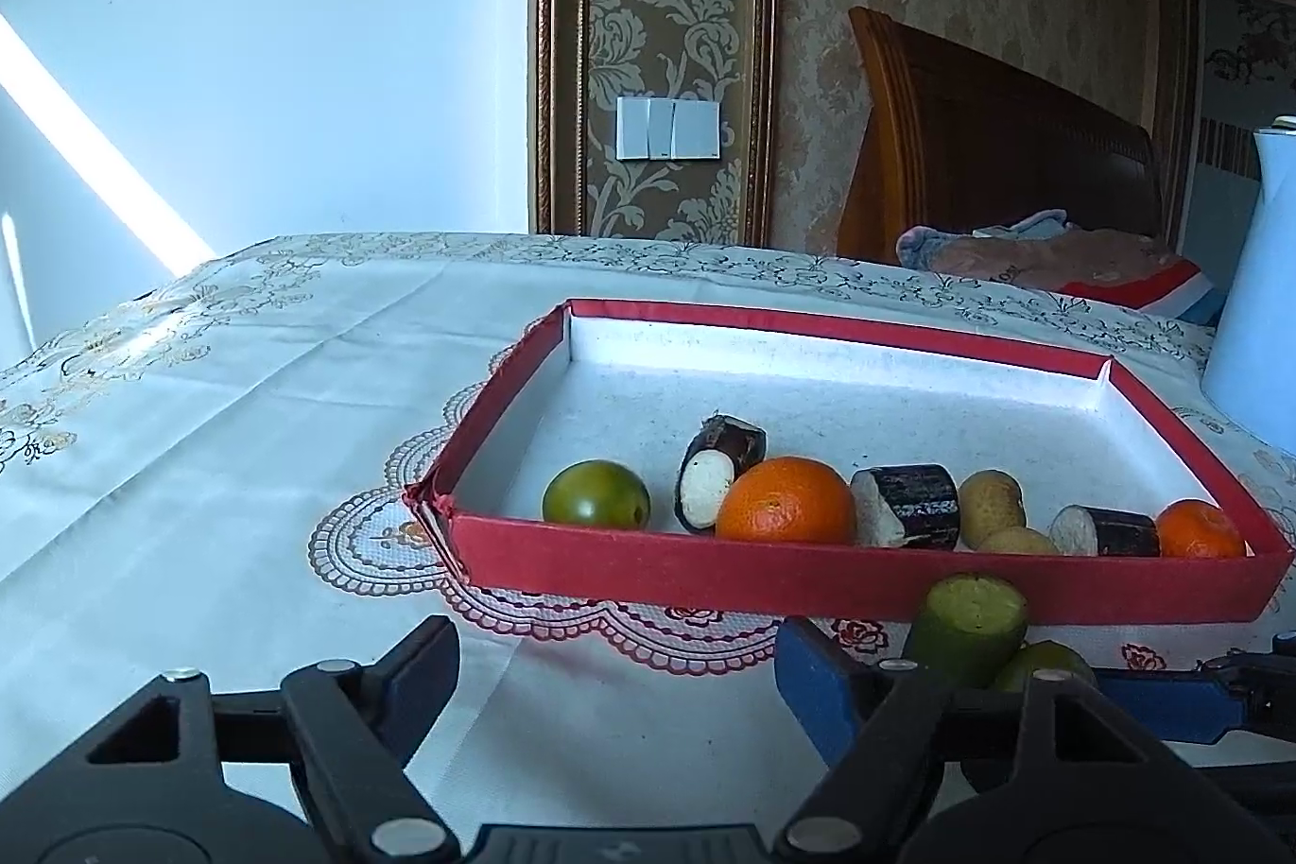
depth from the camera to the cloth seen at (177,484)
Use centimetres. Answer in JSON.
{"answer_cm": 26.5}
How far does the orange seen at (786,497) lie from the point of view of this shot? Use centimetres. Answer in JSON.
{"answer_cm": 20.1}
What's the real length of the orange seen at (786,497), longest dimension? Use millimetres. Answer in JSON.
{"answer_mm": 39}
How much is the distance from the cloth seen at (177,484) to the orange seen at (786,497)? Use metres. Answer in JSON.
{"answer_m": 0.249}
